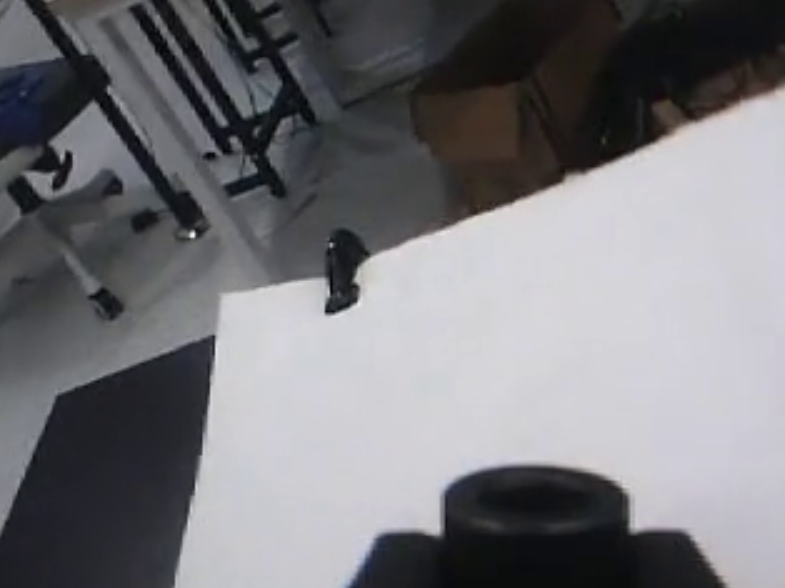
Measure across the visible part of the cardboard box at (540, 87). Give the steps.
Real size ≈ 37.8 cm
Opposite edges: (428, 144), (607, 54)
Size in pixels = sqrt((607 - 428)^2 + (144 - 54)^2) = 200 px
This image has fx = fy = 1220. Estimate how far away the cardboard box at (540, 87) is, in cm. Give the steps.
Depth = focal length * real size / size in pixels = 1220 * 37.8 / 200 = 230.6 cm
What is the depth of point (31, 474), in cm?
74.4
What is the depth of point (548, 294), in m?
0.672
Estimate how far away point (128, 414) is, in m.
0.752
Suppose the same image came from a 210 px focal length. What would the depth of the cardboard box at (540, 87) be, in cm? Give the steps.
Depth = focal length * real size / size in pixels = 210 * 37.8 / 200 = 39.7 cm
